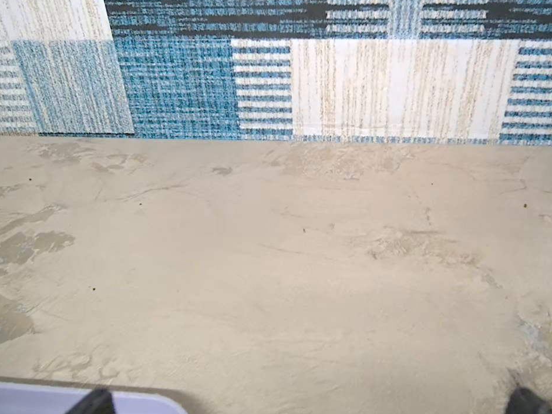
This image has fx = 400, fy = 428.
Comparing how far the point at [300, 353] and the point at [259, 249] are from the camera, the farther is the point at [259, 249].
Between the point at [395, 368] and the point at [180, 246], the one lying at greater depth is the point at [180, 246].
From where the picture was taken, the point at [367, 384] is about 23.0 centimetres away.
In camera coordinates, the point at [188, 364] has a depth of 25.1 centimetres.
Looking through the camera, the point at [414, 359] is about 23.8 centimetres away.
